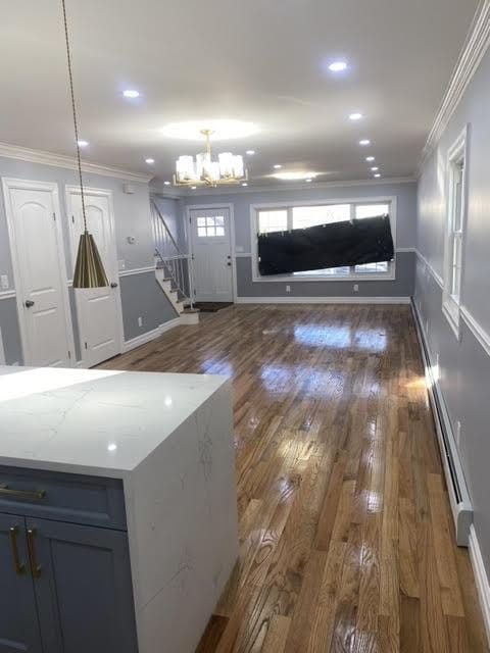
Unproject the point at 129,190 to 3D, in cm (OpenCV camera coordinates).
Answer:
(-160, -188, 662)

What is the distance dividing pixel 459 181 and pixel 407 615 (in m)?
3.13

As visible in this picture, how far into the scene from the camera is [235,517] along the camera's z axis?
2201 mm

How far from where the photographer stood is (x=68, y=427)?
165 cm

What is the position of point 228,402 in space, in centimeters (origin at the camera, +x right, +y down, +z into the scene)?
(-7, 33, 210)

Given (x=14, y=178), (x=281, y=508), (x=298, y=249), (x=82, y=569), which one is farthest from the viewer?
(x=298, y=249)

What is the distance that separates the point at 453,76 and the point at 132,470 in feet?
9.70

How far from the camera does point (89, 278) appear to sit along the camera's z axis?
6.88 ft

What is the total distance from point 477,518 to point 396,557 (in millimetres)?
407

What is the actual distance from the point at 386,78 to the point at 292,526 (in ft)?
8.82

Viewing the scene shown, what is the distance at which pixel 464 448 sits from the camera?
2.55m

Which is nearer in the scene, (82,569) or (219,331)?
(82,569)

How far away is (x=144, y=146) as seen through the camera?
4805 mm

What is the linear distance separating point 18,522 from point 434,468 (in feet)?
8.10

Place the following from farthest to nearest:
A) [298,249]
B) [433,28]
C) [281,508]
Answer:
[298,249]
[281,508]
[433,28]

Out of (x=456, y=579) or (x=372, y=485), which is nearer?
(x=456, y=579)

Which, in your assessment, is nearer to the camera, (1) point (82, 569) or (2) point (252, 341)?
(1) point (82, 569)

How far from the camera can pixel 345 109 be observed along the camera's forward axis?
3.67 m

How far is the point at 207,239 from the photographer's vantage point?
1023cm

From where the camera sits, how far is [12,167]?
471 cm

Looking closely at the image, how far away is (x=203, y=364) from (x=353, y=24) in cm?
407

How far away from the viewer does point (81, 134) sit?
13.9 feet

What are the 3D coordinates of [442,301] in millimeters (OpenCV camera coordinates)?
(1645, -208, 3992)
